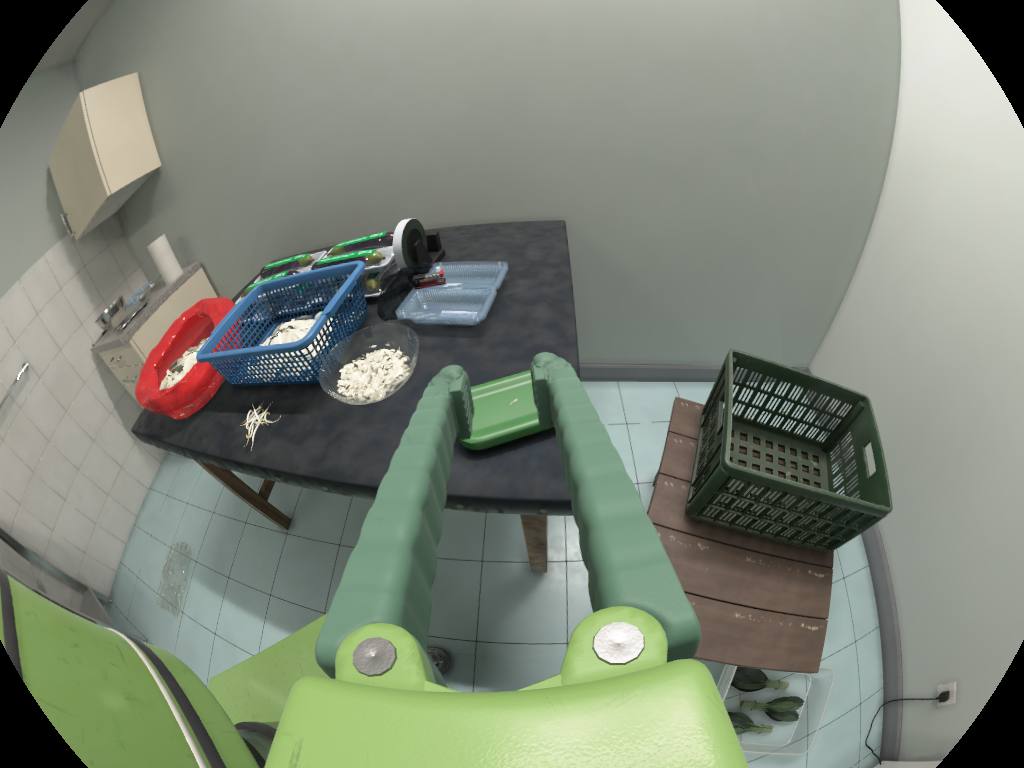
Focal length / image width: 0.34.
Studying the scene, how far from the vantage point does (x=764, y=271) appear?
1.016 metres

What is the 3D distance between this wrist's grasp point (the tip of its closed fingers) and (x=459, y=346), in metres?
0.378

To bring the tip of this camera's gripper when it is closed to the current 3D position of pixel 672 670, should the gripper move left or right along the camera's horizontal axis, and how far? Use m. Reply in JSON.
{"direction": "right", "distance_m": 0.030}

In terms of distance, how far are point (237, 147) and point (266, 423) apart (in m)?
1.163

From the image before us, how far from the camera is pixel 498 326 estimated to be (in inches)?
24.58

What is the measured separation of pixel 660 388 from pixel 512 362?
3.677 ft

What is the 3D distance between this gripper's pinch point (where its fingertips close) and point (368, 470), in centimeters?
29.9

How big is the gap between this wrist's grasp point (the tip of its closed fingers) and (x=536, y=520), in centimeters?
47.0

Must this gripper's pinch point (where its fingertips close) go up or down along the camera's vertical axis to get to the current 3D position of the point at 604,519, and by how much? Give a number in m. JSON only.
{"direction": "down", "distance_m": 0.032}

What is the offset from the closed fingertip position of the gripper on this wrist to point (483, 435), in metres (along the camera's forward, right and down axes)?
(0.195, -0.029, 0.060)

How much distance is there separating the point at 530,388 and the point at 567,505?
0.557 ft

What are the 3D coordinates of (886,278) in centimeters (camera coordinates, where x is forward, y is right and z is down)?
(71.1, 144.2, -40.6)

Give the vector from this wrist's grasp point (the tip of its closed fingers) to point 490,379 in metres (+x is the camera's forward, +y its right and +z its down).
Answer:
(0.299, -0.026, -0.011)

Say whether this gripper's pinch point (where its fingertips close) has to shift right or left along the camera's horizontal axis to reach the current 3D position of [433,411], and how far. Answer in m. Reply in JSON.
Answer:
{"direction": "left", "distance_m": 0.033}

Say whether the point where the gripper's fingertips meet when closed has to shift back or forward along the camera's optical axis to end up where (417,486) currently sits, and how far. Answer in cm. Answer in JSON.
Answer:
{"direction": "back", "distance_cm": 12.2}

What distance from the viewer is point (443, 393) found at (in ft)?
0.662

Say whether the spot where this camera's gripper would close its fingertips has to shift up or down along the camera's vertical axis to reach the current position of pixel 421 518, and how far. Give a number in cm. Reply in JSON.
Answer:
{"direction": "down", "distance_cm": 3.8}

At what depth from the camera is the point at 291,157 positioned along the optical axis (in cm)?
85.1

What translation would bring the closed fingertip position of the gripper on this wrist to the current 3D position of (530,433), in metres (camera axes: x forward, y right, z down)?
(0.208, 0.031, 0.060)

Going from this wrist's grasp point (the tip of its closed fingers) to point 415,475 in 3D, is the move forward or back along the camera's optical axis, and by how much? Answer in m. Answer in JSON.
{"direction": "back", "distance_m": 0.116}
